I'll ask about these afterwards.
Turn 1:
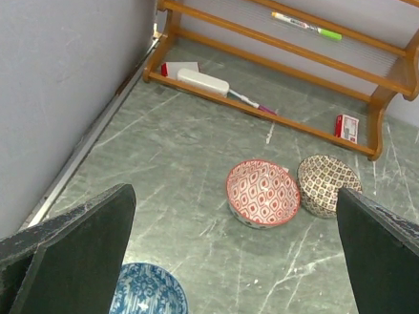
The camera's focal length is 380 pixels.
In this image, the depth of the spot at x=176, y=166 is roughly 25.0 inches.
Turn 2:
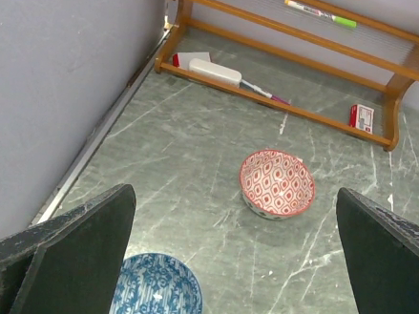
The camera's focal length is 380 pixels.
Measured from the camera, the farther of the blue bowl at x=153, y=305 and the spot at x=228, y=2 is the spot at x=228, y=2.
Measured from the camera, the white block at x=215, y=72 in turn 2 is 28.0 inches away.
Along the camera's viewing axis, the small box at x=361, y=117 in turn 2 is 28.7 inches out.
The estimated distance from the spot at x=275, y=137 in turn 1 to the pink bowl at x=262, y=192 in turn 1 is 5.8 inches.
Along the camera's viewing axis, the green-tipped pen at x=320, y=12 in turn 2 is 27.2 inches out.
